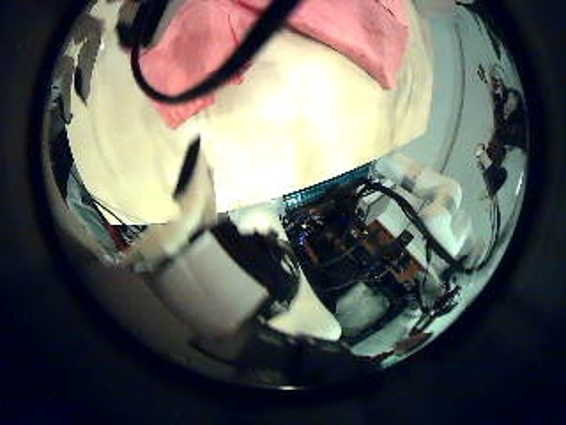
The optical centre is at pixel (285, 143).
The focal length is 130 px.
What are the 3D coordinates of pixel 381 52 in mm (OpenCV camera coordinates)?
(201, -191, 203)

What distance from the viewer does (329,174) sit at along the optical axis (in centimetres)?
28.6

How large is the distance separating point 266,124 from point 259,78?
6.6 cm

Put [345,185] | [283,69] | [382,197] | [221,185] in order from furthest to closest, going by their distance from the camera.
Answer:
[382,197] → [345,185] → [221,185] → [283,69]

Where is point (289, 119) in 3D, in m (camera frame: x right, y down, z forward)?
(0.006, -0.037, 0.205)

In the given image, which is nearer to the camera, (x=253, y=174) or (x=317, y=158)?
(x=253, y=174)

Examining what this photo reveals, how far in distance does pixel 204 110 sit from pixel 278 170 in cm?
15.3

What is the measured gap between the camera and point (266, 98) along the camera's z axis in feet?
0.591

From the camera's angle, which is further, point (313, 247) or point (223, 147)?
point (313, 247)

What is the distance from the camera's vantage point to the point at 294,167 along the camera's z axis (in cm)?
24.4

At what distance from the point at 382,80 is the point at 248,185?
1.092 ft

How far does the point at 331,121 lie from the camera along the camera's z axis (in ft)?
0.767

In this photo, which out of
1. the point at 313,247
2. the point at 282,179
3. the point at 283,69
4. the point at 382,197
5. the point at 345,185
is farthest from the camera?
the point at 382,197

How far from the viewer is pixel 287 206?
1.131 ft

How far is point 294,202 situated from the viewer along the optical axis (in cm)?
35.1

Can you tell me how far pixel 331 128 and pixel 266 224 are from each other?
21.3 cm

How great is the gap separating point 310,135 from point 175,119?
20.1cm

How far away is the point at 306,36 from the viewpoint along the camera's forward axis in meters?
0.162

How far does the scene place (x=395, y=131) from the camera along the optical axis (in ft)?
1.090

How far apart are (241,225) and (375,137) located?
370 millimetres

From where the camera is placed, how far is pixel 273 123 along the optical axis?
19.8 centimetres

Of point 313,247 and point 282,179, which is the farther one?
point 313,247

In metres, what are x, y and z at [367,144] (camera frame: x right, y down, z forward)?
(0.201, 0.002, 0.297)
